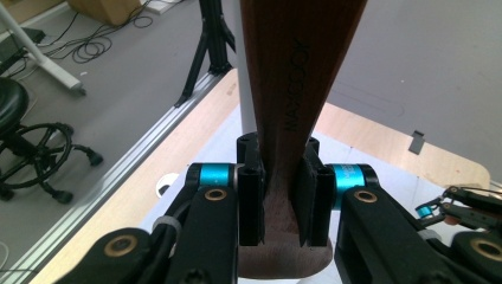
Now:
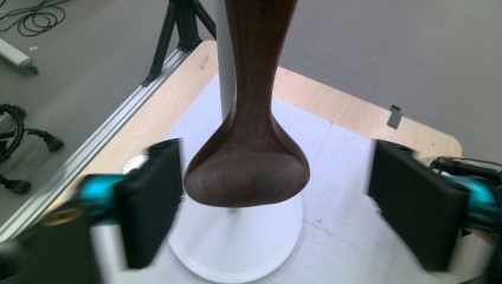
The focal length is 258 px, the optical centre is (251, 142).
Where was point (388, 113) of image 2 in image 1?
[410, 138]
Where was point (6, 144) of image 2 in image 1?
[56, 158]
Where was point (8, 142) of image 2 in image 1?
[58, 156]
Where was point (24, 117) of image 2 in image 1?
[72, 134]
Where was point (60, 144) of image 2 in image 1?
[100, 160]
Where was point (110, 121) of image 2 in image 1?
[145, 139]
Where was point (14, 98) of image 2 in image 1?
[65, 117]
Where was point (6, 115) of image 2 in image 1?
[58, 132]
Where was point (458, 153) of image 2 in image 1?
[486, 181]
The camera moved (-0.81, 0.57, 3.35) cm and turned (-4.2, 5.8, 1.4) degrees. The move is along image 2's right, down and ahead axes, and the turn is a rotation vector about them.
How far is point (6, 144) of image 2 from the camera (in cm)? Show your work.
Same point in image 1: (56, 158)
Lens distortion: small
Corrected for the turn = (56, 158) rotated by (4.2, -5.8, -1.4) degrees = (12, 145)
Parallax in x = 12 - 6 = 6 px, too small to triangulate
Depth: about 103.2 cm
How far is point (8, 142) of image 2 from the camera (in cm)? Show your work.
Same point in image 1: (58, 156)
Lens distortion: small
Corrected for the turn = (58, 156) rotated by (4.2, -5.8, -1.4) degrees = (14, 143)
Parallax in x = 14 - 8 = 6 px, too small to triangulate
Depth: about 103.8 cm
